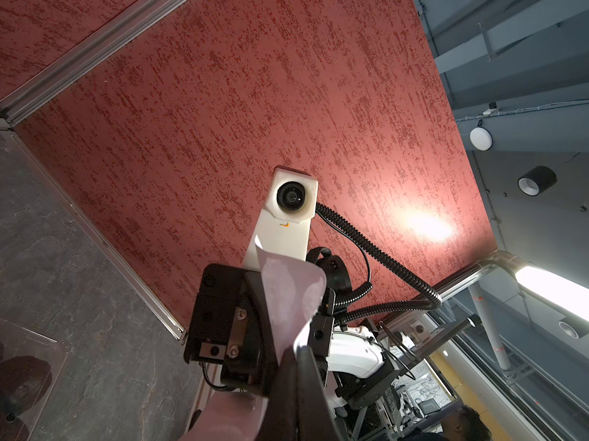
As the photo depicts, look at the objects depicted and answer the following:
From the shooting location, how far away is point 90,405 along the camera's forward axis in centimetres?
40.2

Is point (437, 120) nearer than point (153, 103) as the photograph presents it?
No

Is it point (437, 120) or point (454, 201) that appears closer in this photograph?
point (437, 120)

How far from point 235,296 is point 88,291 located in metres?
0.50

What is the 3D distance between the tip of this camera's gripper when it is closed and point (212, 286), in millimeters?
93

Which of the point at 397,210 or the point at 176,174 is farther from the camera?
the point at 397,210

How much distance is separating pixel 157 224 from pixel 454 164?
0.86 m

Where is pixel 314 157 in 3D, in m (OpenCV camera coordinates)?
(0.056, -0.160, 0.674)

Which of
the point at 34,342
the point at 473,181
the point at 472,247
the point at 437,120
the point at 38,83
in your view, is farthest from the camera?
the point at 472,247

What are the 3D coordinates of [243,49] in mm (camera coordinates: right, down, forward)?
(-122, -385, 591)

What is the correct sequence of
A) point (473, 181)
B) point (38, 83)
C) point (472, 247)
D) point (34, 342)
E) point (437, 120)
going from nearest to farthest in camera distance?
1. point (34, 342)
2. point (38, 83)
3. point (437, 120)
4. point (473, 181)
5. point (472, 247)

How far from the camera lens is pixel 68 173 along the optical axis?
0.62m

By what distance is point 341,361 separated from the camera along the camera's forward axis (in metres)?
0.35

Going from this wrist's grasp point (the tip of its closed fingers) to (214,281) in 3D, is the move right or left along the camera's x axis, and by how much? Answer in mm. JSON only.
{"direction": "left", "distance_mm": 55}

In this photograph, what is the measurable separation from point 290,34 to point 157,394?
808 mm

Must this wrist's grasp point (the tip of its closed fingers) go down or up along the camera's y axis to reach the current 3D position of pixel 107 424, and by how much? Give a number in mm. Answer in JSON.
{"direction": "down", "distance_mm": 263}

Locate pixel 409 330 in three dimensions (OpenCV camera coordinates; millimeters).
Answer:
(380, 340, 816)

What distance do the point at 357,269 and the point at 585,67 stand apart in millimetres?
2807

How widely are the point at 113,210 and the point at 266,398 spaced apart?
2.340 ft

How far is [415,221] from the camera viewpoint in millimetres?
755

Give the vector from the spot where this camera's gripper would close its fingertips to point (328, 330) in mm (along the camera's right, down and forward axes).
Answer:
(24, 27, 90)

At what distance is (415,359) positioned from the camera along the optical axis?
25.16 inches

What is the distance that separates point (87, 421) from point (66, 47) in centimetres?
66.4

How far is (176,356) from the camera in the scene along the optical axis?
2.017 ft

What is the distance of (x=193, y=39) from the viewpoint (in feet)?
1.89

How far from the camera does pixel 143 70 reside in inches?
22.92

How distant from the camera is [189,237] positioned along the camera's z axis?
696 millimetres
